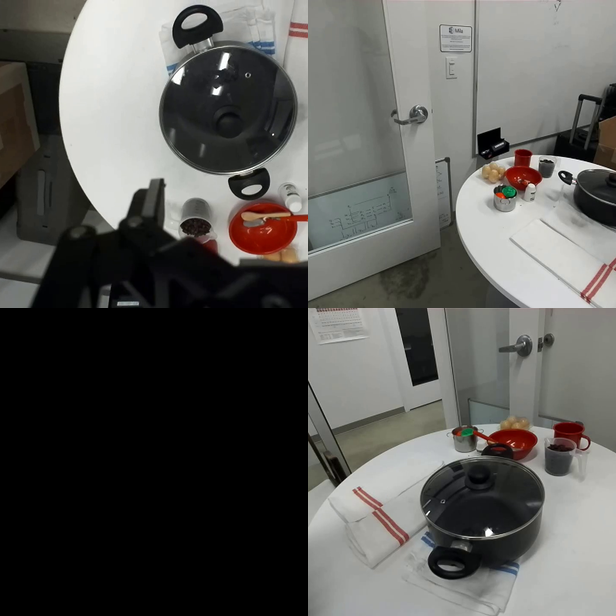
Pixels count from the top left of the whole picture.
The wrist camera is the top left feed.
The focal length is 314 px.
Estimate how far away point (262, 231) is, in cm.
83.0
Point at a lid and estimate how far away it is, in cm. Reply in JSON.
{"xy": [202, 141], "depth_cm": 60.3}
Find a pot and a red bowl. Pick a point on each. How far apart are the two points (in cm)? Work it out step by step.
Pot: pixel (211, 27), depth ≈ 50.9 cm
Red bowl: pixel (258, 240), depth ≈ 83.0 cm
Gap across the image ≈ 45.7 cm
Depth gap = 83.0 − 50.9 = 32.1 cm
Distance = √(gap across the image² + depth gap²) = √(45.7² + 32.1²) = 55.8 cm
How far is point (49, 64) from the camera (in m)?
0.911
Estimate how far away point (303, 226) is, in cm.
82.5
